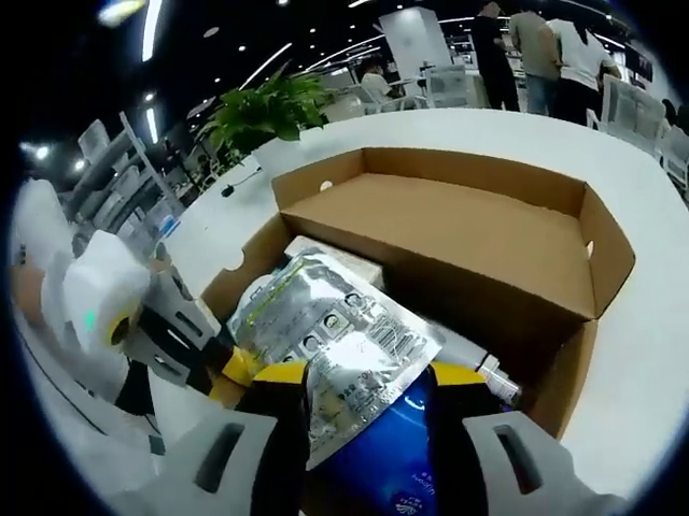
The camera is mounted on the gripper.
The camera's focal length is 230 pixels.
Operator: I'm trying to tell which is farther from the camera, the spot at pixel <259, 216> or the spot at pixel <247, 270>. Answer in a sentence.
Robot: Given the spot at pixel <259, 216> and the spot at pixel <247, 270>, the farther one from the lens is the spot at pixel <259, 216>.
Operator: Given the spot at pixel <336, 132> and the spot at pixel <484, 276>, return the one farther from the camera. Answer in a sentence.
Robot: Of the pair the spot at pixel <336, 132> and the spot at pixel <484, 276>, the one farther out is the spot at pixel <336, 132>.
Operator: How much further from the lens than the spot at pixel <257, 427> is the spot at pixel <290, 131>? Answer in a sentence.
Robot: The front-to-back separation from the spot at pixel <257, 427> back to the spot at pixel <290, 131> is 456 millimeters.
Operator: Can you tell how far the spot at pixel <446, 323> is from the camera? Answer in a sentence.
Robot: The distance between the lens and the spot at pixel <446, 323> is 159 millimeters.
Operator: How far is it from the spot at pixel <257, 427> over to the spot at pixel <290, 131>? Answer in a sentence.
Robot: In the real scene, the spot at pixel <257, 427> and the spot at pixel <290, 131> are separated by 624 millimeters, point to point.
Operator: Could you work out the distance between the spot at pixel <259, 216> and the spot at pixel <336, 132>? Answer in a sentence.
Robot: The estimated distance from the spot at pixel <336, 132> to the spot at pixel <259, 216> is 582 millimeters.
